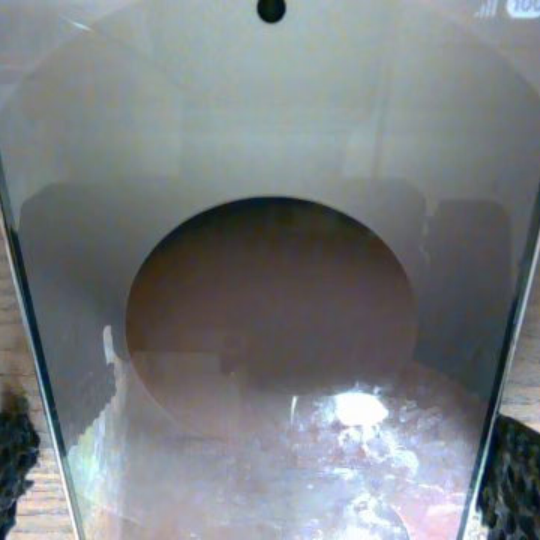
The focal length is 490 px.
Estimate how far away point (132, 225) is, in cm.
7.9
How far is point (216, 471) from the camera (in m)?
0.099
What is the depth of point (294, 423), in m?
0.094
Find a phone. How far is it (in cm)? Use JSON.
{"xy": [275, 159], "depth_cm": 7.5}
